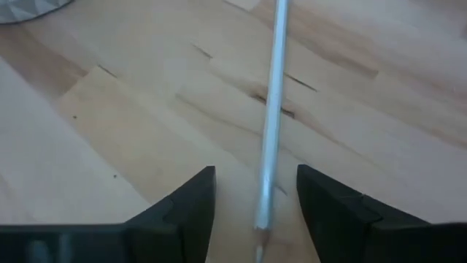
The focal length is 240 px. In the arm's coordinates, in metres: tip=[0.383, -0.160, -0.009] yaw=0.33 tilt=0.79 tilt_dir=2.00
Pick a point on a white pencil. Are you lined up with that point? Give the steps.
White pencil: pixel (270, 125)
Spot straight below the gripper: (257, 175)
Gap right in the image: about 0.008 m
Gap up in the image: about 0.026 m
Image right, in the arm's axes = (cos(yaw), sin(yaw)) = (cos(0.33), sin(0.33)) = (0.946, 0.324)
Image up, in the arm's axes = (-sin(yaw), cos(yaw)) = (-0.324, 0.946)
Move = gap right * image right + gap up * image up = 0.008 * (0.946, 0.324) + 0.026 * (-0.324, 0.946) = (-0.001, 0.027) m
Target = tip + move = (0.383, -0.160) + (-0.001, 0.027) = (0.382, -0.133) m
Length of the move = sqrt((-0.001)^2 + 0.027^2) = 0.027 m
Lined up (within 0.02 m)? 0.027 >= 0.02, so no
